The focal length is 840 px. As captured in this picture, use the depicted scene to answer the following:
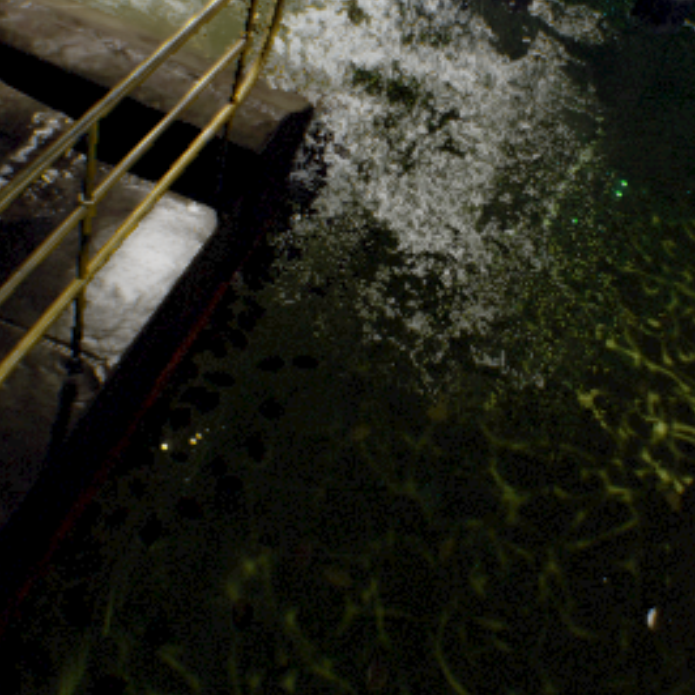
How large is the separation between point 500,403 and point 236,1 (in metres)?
6.21

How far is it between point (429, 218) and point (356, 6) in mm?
5421

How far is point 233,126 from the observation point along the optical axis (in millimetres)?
4241

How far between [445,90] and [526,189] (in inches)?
152

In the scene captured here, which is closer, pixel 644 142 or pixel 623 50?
pixel 623 50

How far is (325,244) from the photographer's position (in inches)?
406

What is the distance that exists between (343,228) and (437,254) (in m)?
1.79

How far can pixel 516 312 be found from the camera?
1176 centimetres

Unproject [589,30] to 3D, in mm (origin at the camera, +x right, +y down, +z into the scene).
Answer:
(4784, -6266, 15247)

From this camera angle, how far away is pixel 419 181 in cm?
1224

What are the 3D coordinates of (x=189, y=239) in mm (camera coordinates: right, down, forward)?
(-726, -548, 4093)

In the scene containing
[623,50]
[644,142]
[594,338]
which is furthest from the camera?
[644,142]

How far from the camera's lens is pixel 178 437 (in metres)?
6.35

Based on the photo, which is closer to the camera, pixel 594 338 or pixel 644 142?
pixel 594 338

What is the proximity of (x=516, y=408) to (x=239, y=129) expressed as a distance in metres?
7.07

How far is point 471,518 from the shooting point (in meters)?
9.49

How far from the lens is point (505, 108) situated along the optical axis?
47.8 ft

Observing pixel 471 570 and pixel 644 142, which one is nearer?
pixel 471 570

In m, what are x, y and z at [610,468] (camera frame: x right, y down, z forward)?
(3.14, 1.37, 9.82)

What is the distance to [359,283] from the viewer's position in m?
10.6

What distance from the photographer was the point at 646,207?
46.8ft

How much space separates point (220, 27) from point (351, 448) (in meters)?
5.29

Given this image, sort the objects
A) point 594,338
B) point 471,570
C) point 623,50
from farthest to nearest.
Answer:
1. point 594,338
2. point 623,50
3. point 471,570
